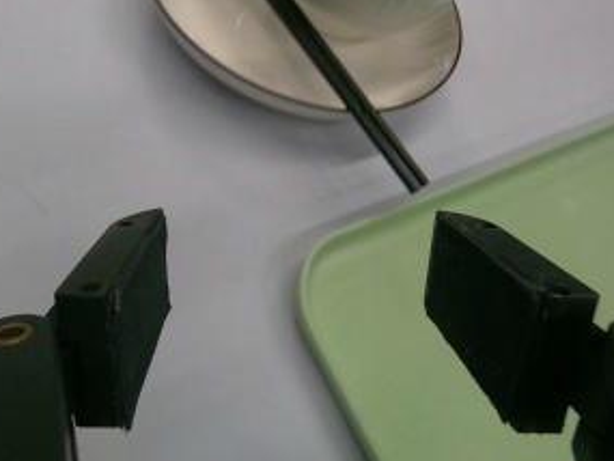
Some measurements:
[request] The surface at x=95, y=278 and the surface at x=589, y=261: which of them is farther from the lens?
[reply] the surface at x=589, y=261
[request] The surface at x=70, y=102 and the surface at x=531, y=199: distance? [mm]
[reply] about 250 millimetres
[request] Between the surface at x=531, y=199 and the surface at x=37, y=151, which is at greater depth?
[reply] the surface at x=531, y=199
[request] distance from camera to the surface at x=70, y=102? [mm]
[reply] about 207 millimetres
